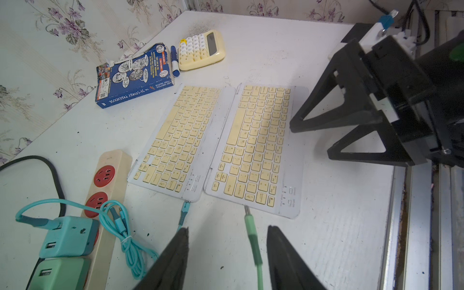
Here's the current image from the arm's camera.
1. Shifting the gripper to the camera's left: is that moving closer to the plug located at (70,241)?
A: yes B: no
A
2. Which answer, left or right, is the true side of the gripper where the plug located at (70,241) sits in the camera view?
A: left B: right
A
